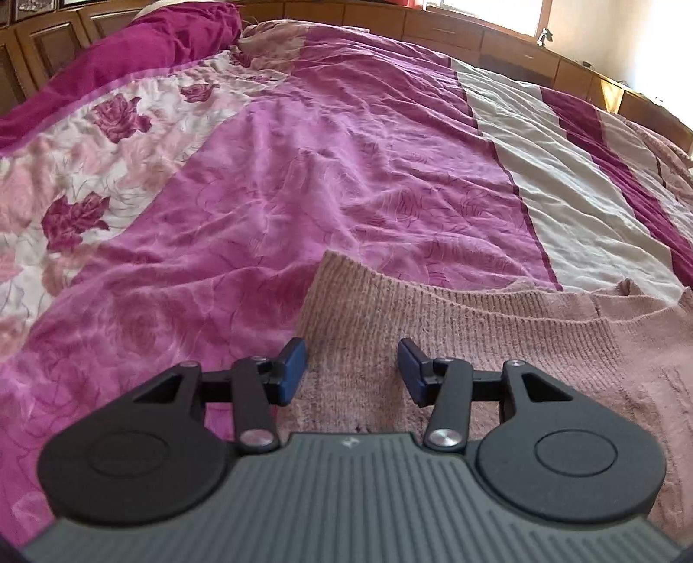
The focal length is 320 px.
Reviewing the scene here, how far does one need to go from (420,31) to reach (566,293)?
208.9cm

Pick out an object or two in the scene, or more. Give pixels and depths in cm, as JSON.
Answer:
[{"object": "dark magenta pillow", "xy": [143, 47], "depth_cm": 44.6}, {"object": "small pink knitted sweater", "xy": [476, 338], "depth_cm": 19.1}]

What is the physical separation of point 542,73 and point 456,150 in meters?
2.110

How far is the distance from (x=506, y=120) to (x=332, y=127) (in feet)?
1.253

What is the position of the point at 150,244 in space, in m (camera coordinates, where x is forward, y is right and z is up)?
(0.238, -0.172, 0.018)

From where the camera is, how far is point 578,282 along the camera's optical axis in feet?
0.855

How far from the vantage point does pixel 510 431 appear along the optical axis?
2.25 inches

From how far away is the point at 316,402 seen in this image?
14.3cm

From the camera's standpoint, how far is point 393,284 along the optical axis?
7.72 inches

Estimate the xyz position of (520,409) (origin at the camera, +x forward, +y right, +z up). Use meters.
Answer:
(0.064, 0.040, -0.034)

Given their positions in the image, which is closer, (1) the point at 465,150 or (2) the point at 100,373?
(2) the point at 100,373

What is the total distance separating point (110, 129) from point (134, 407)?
0.500 m

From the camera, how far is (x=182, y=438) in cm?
5.4

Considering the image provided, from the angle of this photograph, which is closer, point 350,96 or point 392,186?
point 392,186

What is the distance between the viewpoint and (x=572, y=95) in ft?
5.565

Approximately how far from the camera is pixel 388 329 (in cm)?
17.8

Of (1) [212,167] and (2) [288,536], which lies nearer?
(2) [288,536]

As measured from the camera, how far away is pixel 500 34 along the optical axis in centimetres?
157.5
